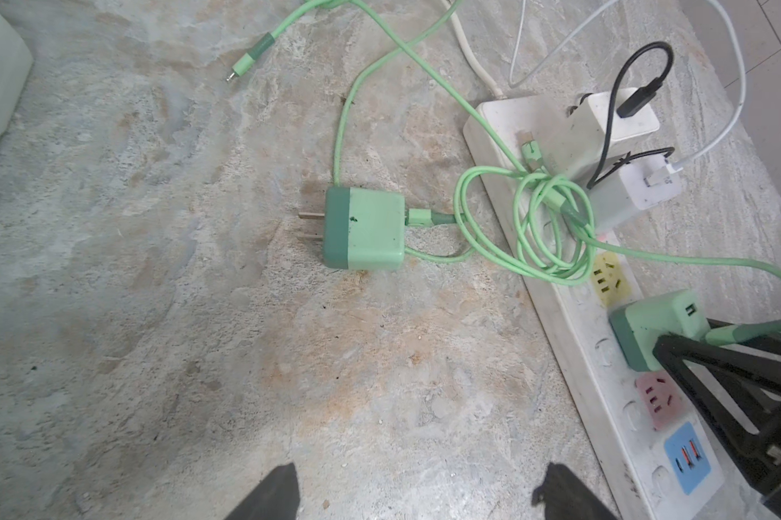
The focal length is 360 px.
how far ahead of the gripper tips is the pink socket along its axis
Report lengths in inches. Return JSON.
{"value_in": 5.1}

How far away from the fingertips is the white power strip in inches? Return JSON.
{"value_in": 7.4}

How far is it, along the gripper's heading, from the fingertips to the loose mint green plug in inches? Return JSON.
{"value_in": 4.9}

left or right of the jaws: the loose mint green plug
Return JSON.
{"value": "left"}

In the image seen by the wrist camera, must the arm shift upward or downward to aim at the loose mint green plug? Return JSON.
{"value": "up"}

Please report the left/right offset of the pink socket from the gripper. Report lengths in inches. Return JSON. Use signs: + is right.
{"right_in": 6.7}

